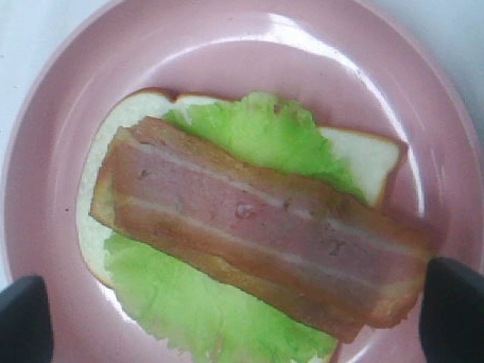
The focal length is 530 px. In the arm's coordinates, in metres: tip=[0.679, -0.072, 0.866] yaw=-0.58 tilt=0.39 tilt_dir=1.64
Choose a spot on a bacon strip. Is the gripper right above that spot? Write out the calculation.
Bacon strip: at (303, 245)
Where the gripper would land: (277, 232)
Offset right in the image ≈ 0.010 m
Offset up in the image ≈ -0.004 m
Image right, in the arm's axes = (cos(yaw), sin(yaw)) = (cos(-0.58), sin(-0.58)) = (0.836, -0.548)
Image up, in the arm's axes = (-sin(yaw), cos(yaw)) = (0.548, 0.836)
Move = offset right × image right + offset up × image up = 0.010 × (0.836, -0.548) + (-0.004) × (0.548, 0.836) = (0.006, -0.009) m
Target = tip + move = (0.679, -0.072) + (0.006, -0.009) = (0.685, -0.081) m
Distance to move = √(0.006² + (-0.009)²) = 0.011 m
Lined up (within 0.02 m)? 0.011 < 0.02, so yes
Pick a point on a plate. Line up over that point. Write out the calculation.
Plate: at (224, 30)
Where the gripper would land: (277, 232)
Offset right in the image ≈ -0.030 m
Offset up in the image ≈ 0.088 m
Image right, in the arm's axes = (cos(yaw), sin(yaw)) = (cos(-0.58), sin(-0.58)) = (0.836, -0.548)
Image up, in the arm's axes = (-sin(yaw), cos(yaw)) = (0.548, 0.836)
Move = offset right × image right + offset up × image up = -0.030 × (0.836, -0.548) + 0.088 × (0.548, 0.836) = (0.023, 0.090) m
Target = tip + move = (0.679, -0.072) + (0.023, 0.090) = (0.702, 0.018) m
Distance to move = √(0.023² + 0.090²) = 0.093 m
Lined up before the move (within 0.02 m)? 0.093 ≥ 0.02, so no
